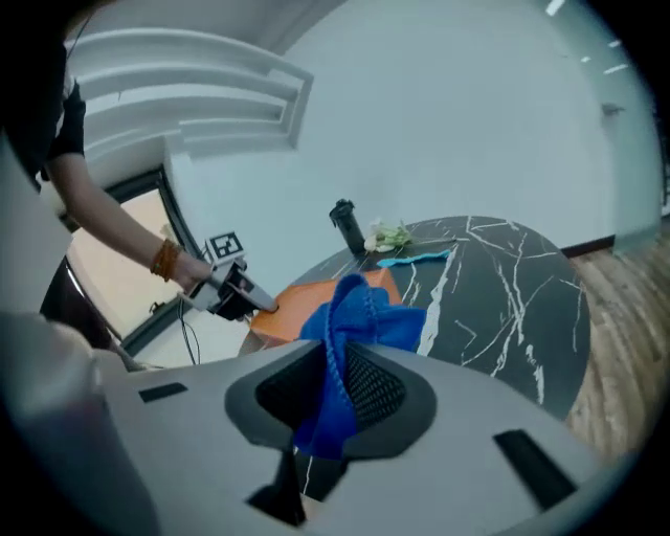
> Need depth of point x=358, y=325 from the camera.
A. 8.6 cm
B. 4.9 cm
A.
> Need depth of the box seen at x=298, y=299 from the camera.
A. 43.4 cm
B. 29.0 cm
B.
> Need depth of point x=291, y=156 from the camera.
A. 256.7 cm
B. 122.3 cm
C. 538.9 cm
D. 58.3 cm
B.
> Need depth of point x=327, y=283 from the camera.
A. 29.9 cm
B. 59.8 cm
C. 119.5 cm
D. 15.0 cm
A.
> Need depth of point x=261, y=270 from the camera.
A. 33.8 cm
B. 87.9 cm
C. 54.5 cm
B.
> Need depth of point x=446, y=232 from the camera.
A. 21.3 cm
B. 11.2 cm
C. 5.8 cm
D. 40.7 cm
D.
